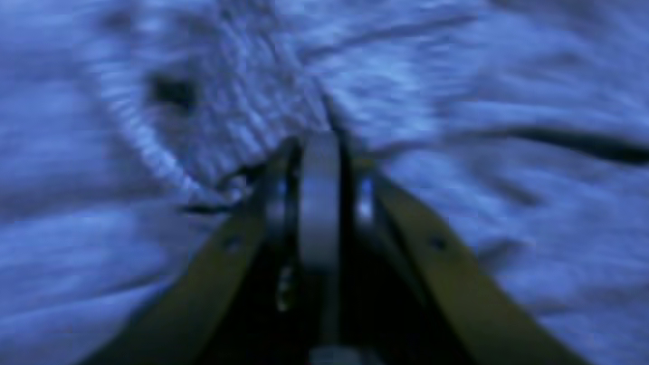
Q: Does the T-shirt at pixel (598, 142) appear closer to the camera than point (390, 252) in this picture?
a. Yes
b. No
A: b. No
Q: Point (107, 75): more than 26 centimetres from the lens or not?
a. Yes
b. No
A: b. No
